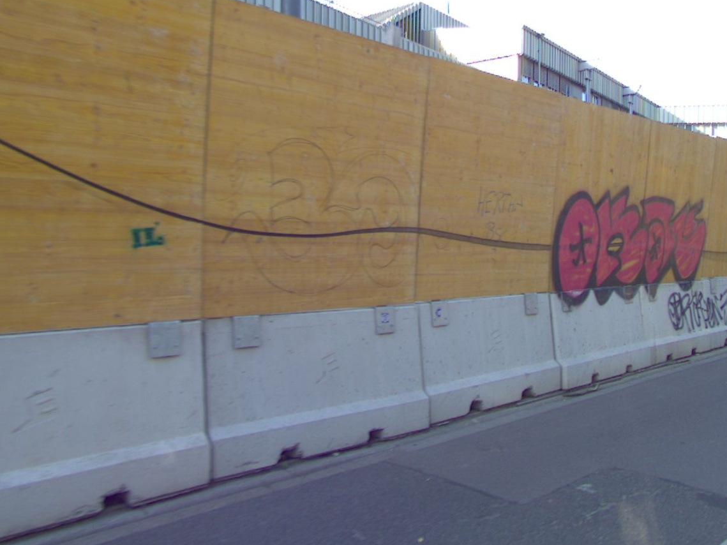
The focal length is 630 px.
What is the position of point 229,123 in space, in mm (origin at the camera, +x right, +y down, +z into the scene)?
(-879, -942, 4096)

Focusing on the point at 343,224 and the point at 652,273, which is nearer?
the point at 343,224

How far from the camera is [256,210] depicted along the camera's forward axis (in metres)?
4.32

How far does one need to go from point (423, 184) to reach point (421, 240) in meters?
0.47

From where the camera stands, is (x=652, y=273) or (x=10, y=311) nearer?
(x=10, y=311)

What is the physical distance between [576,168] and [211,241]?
171 inches

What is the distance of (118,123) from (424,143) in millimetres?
2561

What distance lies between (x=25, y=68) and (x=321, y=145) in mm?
2000

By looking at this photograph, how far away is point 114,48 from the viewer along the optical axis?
3.56 metres

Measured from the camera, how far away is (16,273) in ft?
11.1

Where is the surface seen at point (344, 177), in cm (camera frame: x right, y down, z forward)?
(-14, -70, 479)

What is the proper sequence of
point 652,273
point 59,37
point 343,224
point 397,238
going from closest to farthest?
point 59,37, point 343,224, point 397,238, point 652,273

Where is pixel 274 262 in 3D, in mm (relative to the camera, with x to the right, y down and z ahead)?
(-623, -69, 4451)

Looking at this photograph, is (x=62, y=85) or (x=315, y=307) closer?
(x=62, y=85)

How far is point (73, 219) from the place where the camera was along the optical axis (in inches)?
139

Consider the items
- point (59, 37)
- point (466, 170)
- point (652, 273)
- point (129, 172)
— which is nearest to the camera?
point (59, 37)

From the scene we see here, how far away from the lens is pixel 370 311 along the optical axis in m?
5.05

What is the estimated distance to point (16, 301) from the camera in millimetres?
3381

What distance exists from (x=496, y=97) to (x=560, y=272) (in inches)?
79.8

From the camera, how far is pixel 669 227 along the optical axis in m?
8.39

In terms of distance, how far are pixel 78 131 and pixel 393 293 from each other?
2708 mm

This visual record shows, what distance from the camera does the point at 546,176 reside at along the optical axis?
21.2 feet

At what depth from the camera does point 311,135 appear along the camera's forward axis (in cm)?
455
